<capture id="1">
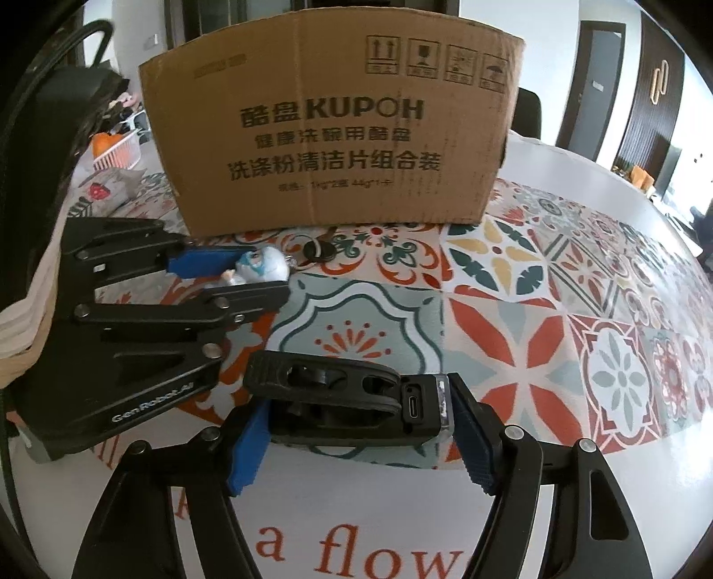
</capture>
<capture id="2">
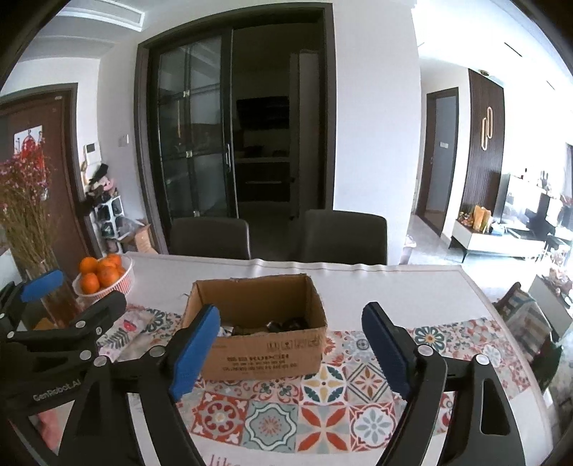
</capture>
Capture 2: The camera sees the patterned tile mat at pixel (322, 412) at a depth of 31.4 centimetres.
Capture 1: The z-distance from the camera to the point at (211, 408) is 11.6 centimetres.
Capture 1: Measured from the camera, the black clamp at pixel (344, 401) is 8.4 centimetres away.
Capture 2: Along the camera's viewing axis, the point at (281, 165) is 327.4 centimetres out.
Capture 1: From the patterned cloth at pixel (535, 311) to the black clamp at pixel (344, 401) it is 13.7 centimetres.
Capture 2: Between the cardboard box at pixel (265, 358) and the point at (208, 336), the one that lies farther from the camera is the cardboard box at pixel (265, 358).
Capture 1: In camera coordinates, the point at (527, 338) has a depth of 13.9 centimetres.
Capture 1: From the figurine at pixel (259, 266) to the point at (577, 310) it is 21.1 centimetres.
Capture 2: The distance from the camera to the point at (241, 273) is 70.8 centimetres.
